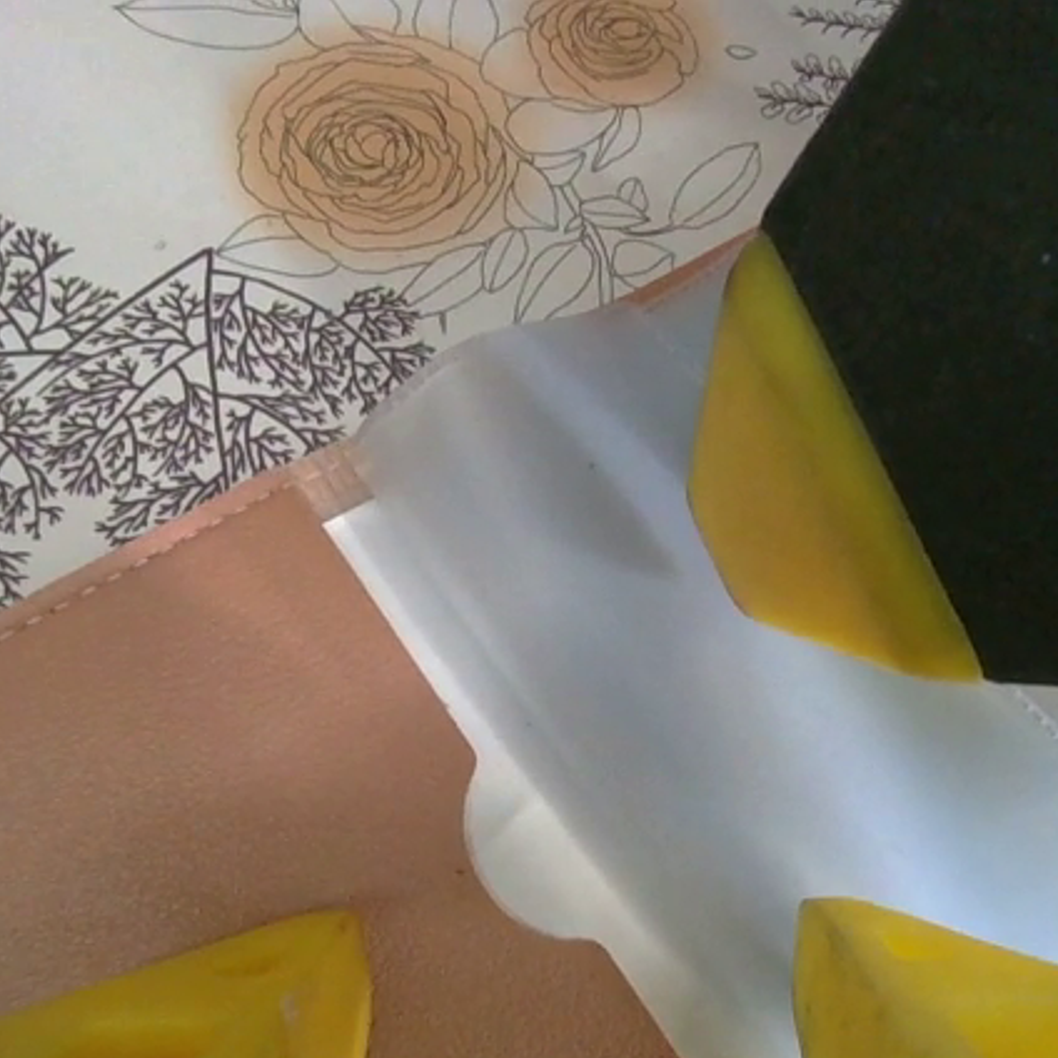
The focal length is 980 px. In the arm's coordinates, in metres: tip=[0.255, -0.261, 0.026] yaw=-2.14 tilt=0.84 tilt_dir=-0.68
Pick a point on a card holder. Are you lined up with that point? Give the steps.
Card holder: pixel (133, 774)
Spot straight below the gripper: (573, 956)
Offset right in the picture ≈ -0.045 m
Offset up in the picture ≈ 0.017 m
Picture right, in the arm's axes = (cos(yaw), sin(yaw)) = (cos(-2.14), sin(-2.14)) = (-0.539, -0.842)
Picture up, in the arm's axes = (-sin(yaw), cos(yaw)) = (0.842, -0.539)
Move = offset right · picture right + offset up · picture up = -0.045 · (-0.539, -0.842) + 0.017 · (0.842, -0.539) = (0.039, 0.029) m
Target = tip + move = (0.255, -0.261) + (0.039, 0.029) = (0.294, -0.232) m
Distance to move = √(0.039² + 0.029²) = 0.049 m
Lined up (within 0.02 m)? 0.049 ≥ 0.02, so no
